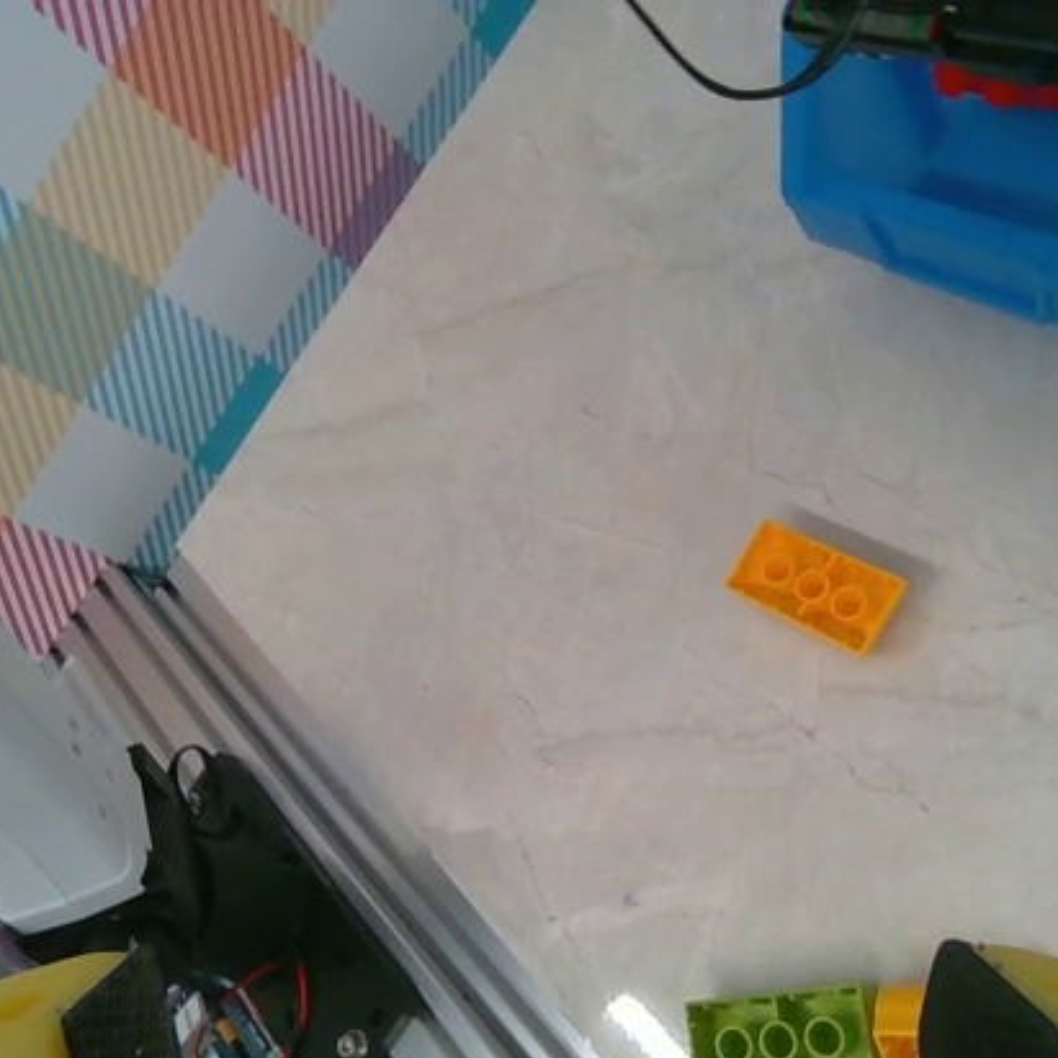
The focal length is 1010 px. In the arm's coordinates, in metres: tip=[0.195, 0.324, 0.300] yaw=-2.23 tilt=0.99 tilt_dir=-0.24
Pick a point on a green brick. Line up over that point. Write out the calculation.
Green brick: at (804, 1041)
Going straight down, the gripper lands at: (1024, 1035)
Offset right in the image ≈ -0.068 m
Offset up in the image ≈ -0.001 m
Image right, in the arm's axes = (cos(yaw), sin(yaw)) = (cos(-2.23), sin(-2.23)) = (-0.612, -0.790)
Image up, in the arm's axes = (-sin(yaw), cos(yaw)) = (0.790, -0.612)
Move = offset right × image right + offset up × image up = -0.068 × (-0.612, -0.790) + (-0.001) × (0.790, -0.612) = (0.041, 0.054) m
Target = tip + move = (0.195, 0.324) + (0.041, 0.054) = (0.236, 0.378) m
Length of the move = √(0.041² + 0.054²) = 0.068 m
Lined up already (within 0.02 m)? 0.068 ≥ 0.02, so no
